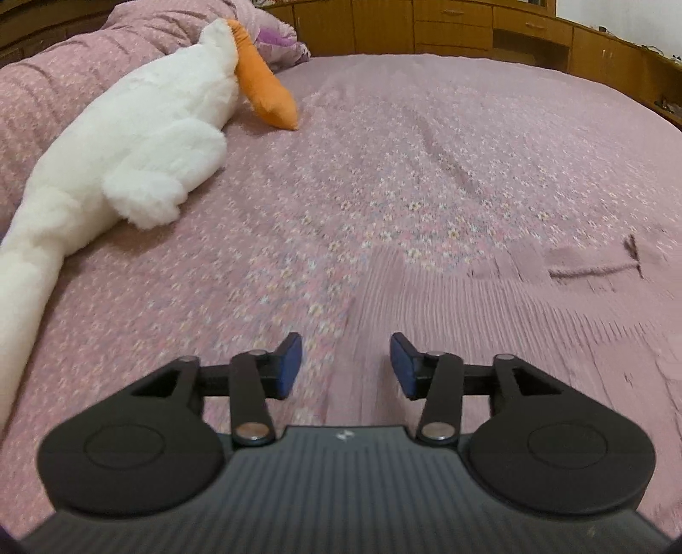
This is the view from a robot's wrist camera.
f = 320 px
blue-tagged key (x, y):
not in this picture
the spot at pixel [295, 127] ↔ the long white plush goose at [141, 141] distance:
27 centimetres
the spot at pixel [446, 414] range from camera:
7 centimetres
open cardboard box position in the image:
open cardboard box not visible
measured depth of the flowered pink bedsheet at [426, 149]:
41 centimetres
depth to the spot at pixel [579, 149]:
40 centimetres
